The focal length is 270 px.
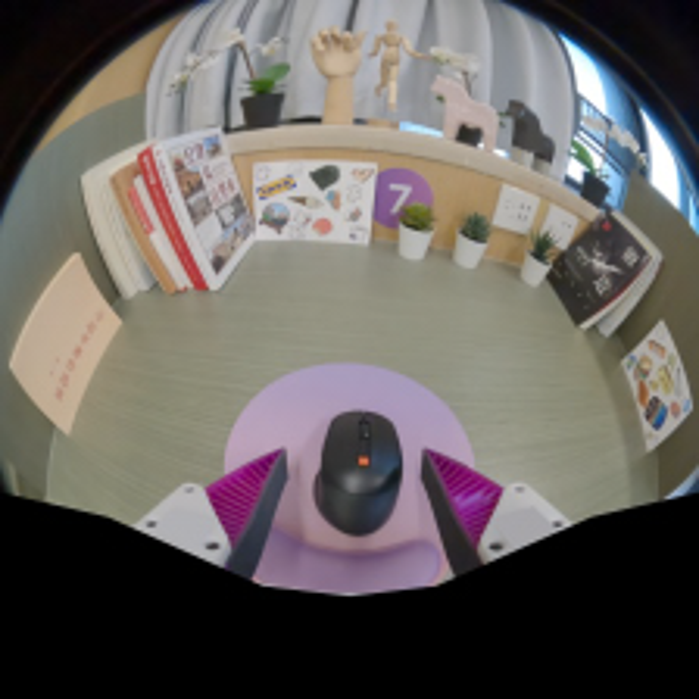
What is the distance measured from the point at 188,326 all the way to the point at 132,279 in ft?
0.609

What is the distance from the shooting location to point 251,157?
0.359 m

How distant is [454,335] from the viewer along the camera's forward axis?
0.335 meters

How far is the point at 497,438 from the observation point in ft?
0.801

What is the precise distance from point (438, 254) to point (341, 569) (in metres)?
0.492

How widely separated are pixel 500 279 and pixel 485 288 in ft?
0.207

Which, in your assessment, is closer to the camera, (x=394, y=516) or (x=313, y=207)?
(x=394, y=516)

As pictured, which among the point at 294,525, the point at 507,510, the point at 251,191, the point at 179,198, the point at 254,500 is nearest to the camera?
the point at 507,510

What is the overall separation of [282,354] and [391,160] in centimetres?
35.0

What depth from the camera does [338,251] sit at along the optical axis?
447 millimetres

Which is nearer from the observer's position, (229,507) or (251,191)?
(229,507)

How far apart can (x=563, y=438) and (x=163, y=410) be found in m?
0.465

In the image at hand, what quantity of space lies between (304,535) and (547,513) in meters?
0.182

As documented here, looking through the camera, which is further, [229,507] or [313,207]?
[313,207]

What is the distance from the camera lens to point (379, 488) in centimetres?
17.4

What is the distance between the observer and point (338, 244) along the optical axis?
1.512 ft

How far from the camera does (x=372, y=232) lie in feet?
1.546

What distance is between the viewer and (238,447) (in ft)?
0.737

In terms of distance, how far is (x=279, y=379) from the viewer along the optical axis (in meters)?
0.281

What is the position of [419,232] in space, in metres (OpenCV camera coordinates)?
(0.114, -0.190, 0.410)

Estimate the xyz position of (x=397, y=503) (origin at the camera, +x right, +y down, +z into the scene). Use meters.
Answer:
(0.040, 0.131, 0.201)

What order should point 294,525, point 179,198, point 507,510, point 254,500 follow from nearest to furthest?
1. point 507,510
2. point 254,500
3. point 294,525
4. point 179,198

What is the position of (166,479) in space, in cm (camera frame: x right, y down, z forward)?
(-17.8, 12.6, 19.6)
